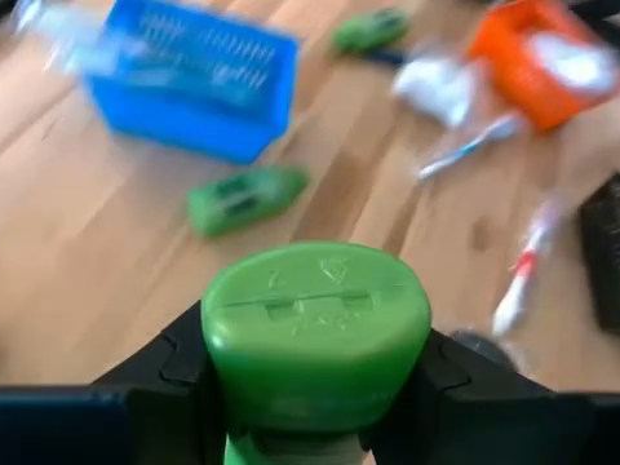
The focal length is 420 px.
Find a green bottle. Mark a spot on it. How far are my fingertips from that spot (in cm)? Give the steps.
Where the fingertips would meet: at (289, 309), depth ≈ 11.0 cm
Green bottle: at (315, 339), depth ≈ 6.4 cm
Forward = object depth − fingertip depth = 6.4 − 11.0 = -4.6 cm
Right of the fingertips ≈ 0.0 cm
Down from the fingertips ≈ -0.3 cm
Distance = √(forward² + right² + down²) = √((-4.6)² + 0.0² + (-0.3)²) = 4.6 cm
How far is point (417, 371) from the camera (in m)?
0.065
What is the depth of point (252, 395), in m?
0.068
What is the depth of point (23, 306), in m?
0.275
